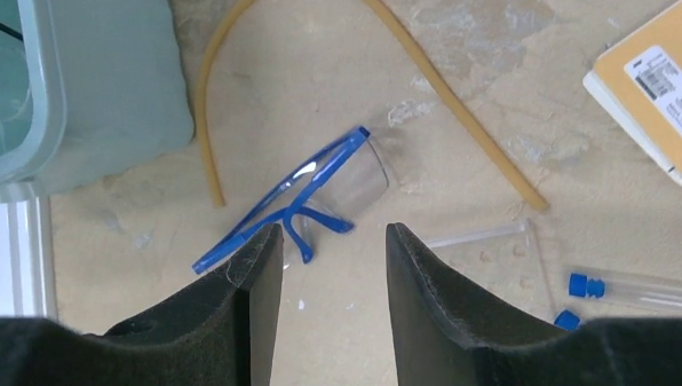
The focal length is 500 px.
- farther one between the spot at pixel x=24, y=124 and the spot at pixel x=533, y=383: the spot at pixel x=24, y=124
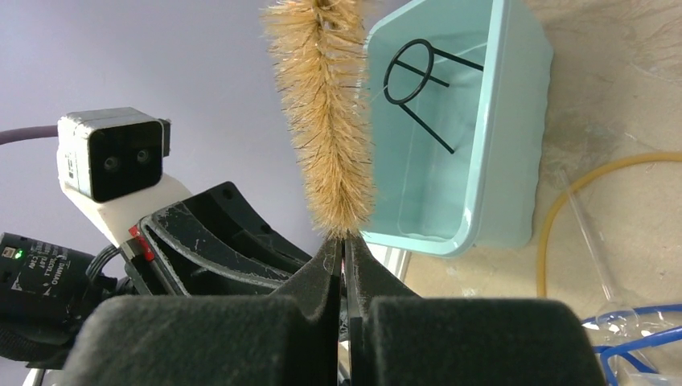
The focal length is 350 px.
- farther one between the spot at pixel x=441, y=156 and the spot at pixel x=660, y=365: the spot at pixel x=441, y=156
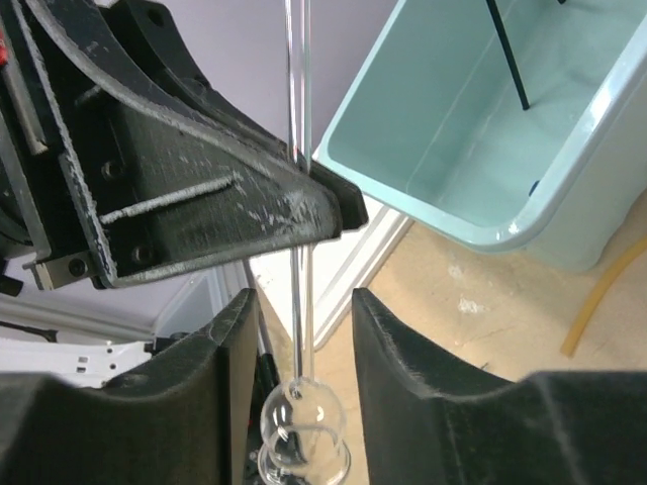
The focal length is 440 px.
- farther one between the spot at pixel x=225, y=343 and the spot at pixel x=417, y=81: the spot at pixel x=417, y=81
